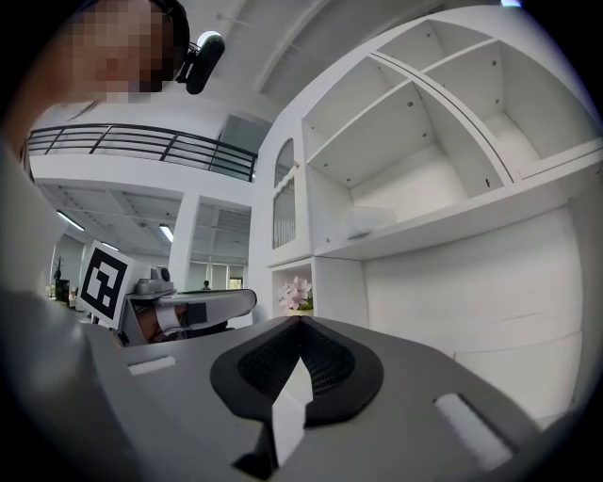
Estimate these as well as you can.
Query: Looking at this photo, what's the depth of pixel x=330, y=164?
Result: Close to 18 in.
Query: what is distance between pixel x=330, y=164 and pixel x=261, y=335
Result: Roughly 20 in in a straight line.
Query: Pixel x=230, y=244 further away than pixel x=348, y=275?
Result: Yes
